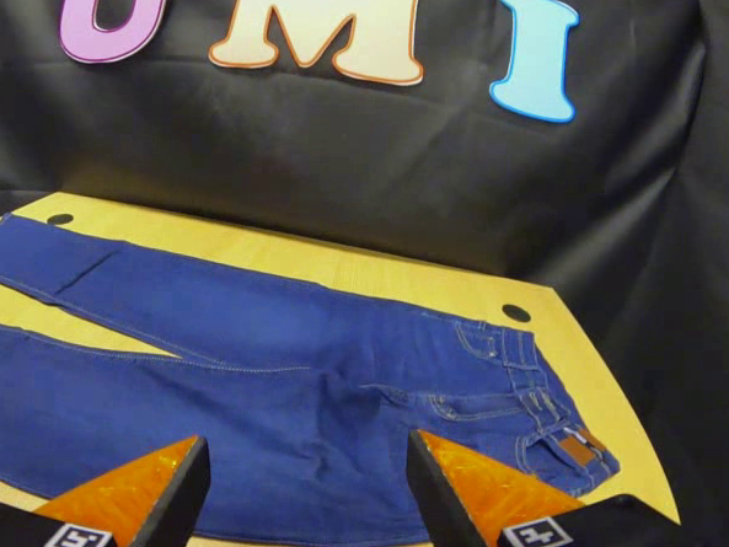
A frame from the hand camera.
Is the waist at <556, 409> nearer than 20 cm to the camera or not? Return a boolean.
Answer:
False
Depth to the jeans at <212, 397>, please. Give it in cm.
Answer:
32.5
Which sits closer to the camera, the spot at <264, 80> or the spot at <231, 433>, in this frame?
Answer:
spot at <231, 433>
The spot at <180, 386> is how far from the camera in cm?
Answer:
32.4
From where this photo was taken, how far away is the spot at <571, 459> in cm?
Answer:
33.5
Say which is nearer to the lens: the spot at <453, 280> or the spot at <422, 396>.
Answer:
spot at <422, 396>
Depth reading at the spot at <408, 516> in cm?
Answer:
26.0
